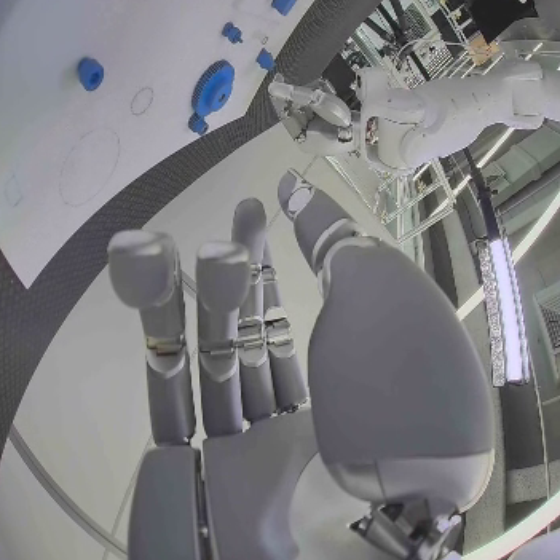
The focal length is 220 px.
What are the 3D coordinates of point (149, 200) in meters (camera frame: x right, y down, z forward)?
(-0.210, -0.100, 0.306)

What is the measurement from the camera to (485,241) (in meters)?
0.480

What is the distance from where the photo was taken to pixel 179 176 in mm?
357

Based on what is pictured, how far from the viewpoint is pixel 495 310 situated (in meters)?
0.429

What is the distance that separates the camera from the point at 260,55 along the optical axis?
0.834 feet

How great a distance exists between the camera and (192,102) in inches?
8.68

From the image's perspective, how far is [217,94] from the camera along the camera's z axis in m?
0.223

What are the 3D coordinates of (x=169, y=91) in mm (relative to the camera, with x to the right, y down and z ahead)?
(-117, -150, 176)

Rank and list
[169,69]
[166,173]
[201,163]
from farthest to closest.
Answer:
[201,163], [166,173], [169,69]

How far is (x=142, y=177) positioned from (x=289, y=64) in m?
0.342

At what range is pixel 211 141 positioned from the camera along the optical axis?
36.7cm

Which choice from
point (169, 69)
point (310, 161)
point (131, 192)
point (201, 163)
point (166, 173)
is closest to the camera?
point (169, 69)

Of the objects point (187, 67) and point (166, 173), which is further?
point (166, 173)

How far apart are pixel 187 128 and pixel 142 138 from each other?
0.273ft

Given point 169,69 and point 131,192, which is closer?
point 169,69

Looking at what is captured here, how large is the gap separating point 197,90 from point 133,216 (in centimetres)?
17.7

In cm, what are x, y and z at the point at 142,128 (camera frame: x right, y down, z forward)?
(-14.4, -12.1, 17.9)

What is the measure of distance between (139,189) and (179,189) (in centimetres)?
14.4

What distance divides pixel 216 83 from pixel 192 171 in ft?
0.660

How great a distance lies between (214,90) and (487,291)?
772 millimetres

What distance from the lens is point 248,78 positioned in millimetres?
291

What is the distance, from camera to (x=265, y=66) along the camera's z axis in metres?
0.262
